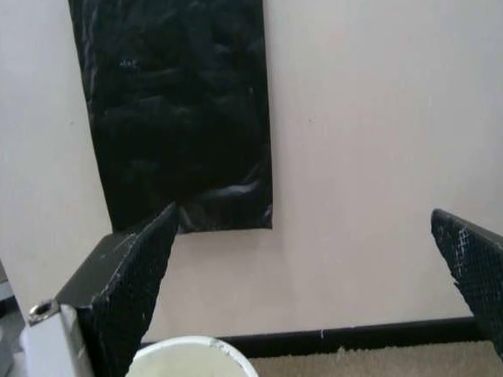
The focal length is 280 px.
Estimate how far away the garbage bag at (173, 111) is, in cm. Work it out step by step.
Actual size ~ 32.5 cm
Endpoints: (88, 116), (267, 106)
Size in pixels = sqrt((267 - 88)**2 + (116 - 106)**2) = 179 px
Distance from the camera = focal length * actual size / size in pixels = 280 * 32.5 / 179 = 50.8 cm
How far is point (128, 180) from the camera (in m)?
0.540
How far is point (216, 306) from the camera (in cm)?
69.1
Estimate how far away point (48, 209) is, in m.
0.640
